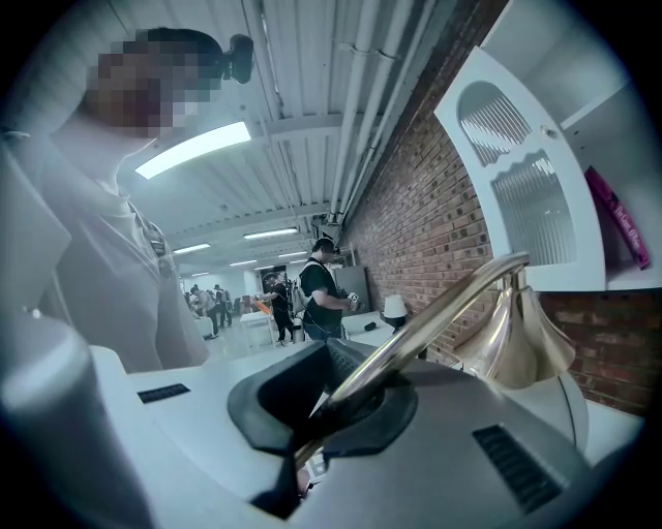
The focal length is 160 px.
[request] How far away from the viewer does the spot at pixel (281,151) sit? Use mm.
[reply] 1614 mm
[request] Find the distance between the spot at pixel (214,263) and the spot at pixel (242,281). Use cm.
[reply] 84.4 cm
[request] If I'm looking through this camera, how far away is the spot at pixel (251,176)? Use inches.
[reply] 74.9 in
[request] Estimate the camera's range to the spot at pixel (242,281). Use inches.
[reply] 135.9 in
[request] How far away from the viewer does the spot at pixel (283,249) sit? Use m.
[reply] 3.486 m
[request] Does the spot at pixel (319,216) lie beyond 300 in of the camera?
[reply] no
